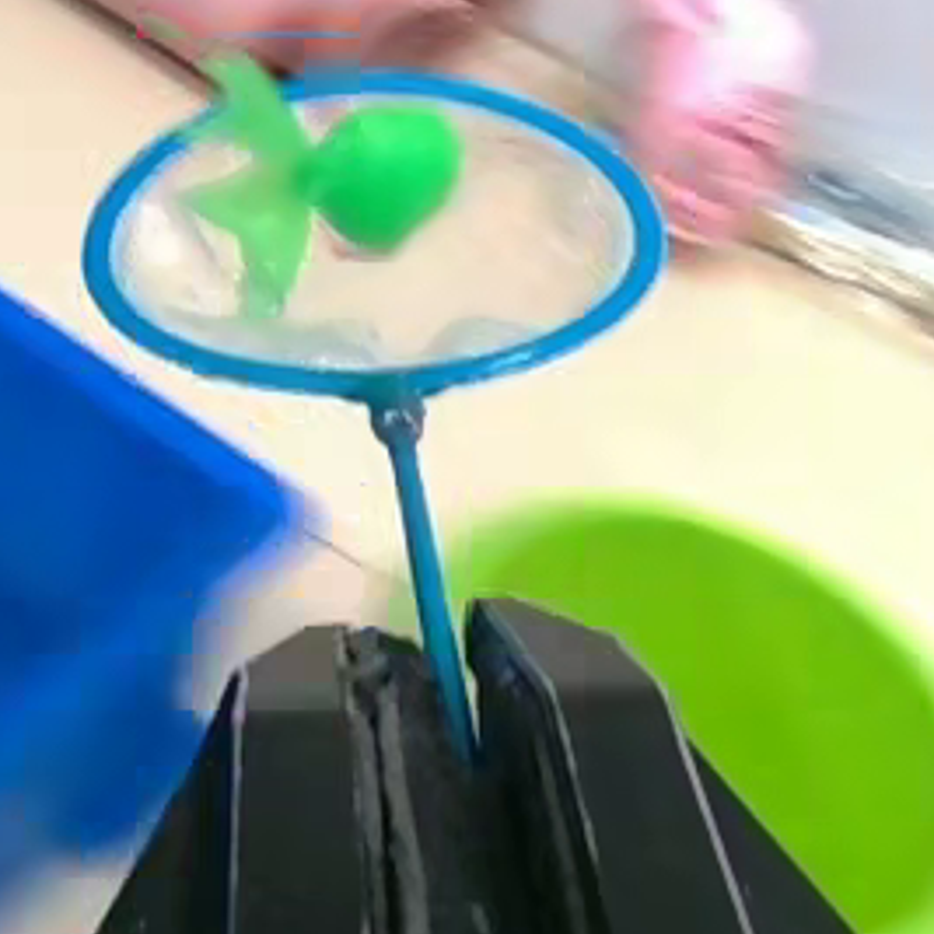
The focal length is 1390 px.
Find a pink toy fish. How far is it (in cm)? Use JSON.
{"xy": [722, 50], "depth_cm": 59.0}
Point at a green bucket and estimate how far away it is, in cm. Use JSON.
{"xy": [844, 739], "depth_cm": 31.0}
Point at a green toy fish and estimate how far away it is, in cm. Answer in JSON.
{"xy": [379, 173], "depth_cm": 17.8}
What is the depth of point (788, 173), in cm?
57.9
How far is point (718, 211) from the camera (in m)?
0.594
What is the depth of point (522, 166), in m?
0.186
